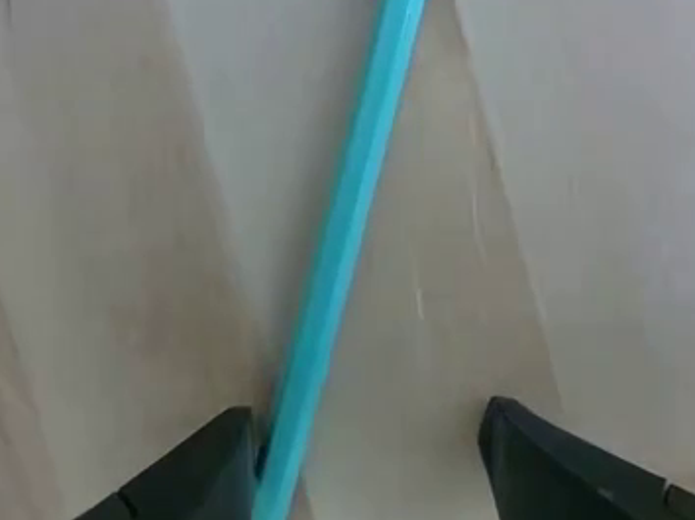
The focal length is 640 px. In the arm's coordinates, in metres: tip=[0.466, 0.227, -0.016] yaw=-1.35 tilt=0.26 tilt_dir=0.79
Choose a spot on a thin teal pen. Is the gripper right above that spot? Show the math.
Thin teal pen: at (326, 287)
Going straight down, the gripper lands at: (387, 430)
Gap right in the picture ≈ -0.008 m
Gap up in the picture ≈ 0.025 m
Picture right, in the arm's axes = (cos(yaw), sin(yaw)) = (cos(-1.35), sin(-1.35)) = (0.219, -0.976)
Picture up, in the arm's axes = (-sin(yaw), cos(yaw)) = (0.976, 0.219)
Move = gap right × picture right + gap up × picture up = -0.008 × (0.219, -0.976) + 0.025 × (0.976, 0.219) = (0.023, 0.013) m
Target = tip + move = (0.466, 0.227) + (0.023, 0.013) = (0.489, 0.240) m
Length of the move = √(0.023² + 0.013²) = 0.026 m
Lined up (within 0.02 m)? 0.026 ≥ 0.02, so no
